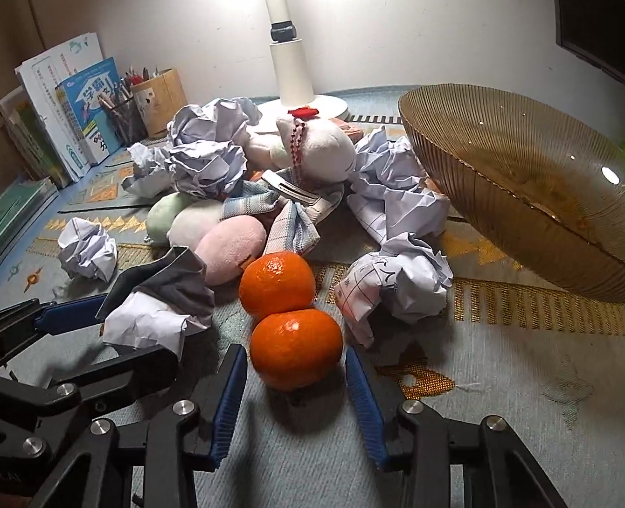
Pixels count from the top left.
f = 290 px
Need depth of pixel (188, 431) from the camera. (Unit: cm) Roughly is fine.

6 centimeters

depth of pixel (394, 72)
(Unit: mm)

370 millimeters

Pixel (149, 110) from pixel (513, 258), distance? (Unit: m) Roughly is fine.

0.55 meters

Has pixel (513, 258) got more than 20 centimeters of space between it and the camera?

No

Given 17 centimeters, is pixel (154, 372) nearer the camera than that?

Yes

